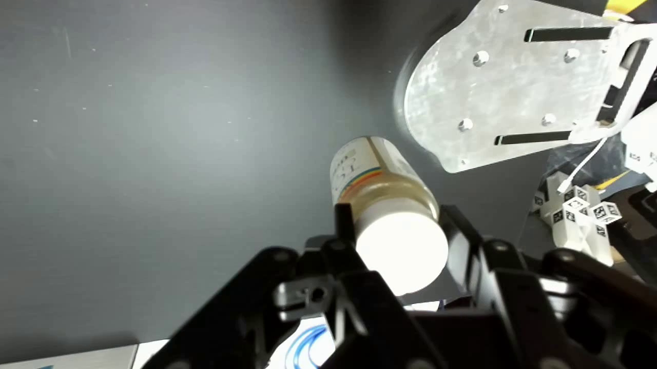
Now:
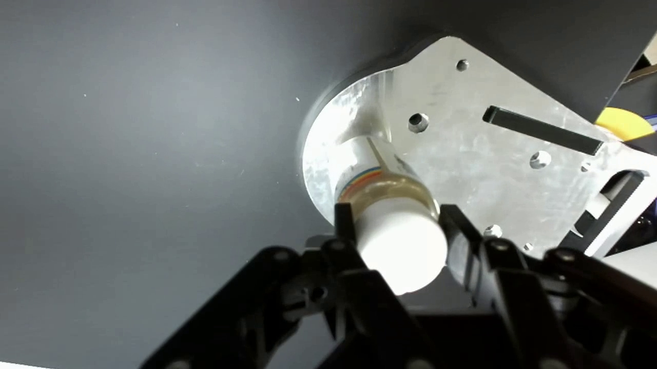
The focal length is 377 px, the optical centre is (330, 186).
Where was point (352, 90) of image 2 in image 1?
[431, 52]
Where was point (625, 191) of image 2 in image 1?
[637, 58]
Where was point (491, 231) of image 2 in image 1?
[546, 120]
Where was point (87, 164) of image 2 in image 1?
[254, 166]
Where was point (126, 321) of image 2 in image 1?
hidden
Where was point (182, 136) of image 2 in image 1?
[315, 124]
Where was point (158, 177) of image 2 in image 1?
[302, 159]
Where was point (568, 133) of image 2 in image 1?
[587, 29]
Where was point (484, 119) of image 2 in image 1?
[525, 40]
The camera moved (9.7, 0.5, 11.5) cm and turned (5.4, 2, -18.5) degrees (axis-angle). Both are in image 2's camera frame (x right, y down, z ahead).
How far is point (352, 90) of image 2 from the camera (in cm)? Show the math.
Same point in image 1: (431, 52)
Lens distortion: small
With the camera's turn undone = (431, 52) rotated by (-5.4, -2, 18.5) degrees = (445, 127)
Disparity in x = 445 - 352 = 93 px
Pixels from centre = 445 - 330 = 115 px
Depth = (focal length × move right - pixels from centre × move ahead) / disparity = (377 × 9.7 - 115 × 11.5) / 93 = (3656.9 - 1322.5) / 93 = 2334.4 / 93 = 25.1 cm
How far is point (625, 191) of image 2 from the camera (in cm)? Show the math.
Same point in image 1: (637, 58)
Lens distortion: small
With the camera's turn undone = (637, 58) rotated by (-5.4, -2, 18.5) degrees = (630, 195)
Disparity in x = 630 - 625 = 5 px, too small to triangulate
Depth by eye ≈ 30.6 cm
